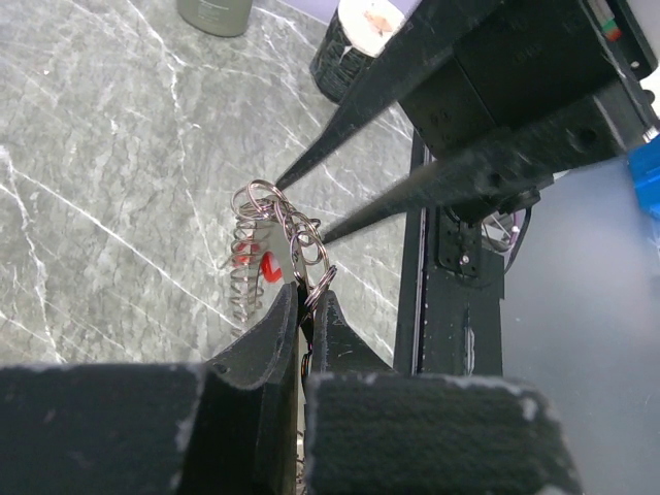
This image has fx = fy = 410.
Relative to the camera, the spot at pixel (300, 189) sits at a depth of 480 millimetres.
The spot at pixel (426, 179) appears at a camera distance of 159 millimetres.
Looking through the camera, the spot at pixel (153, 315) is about 370 millimetres away.
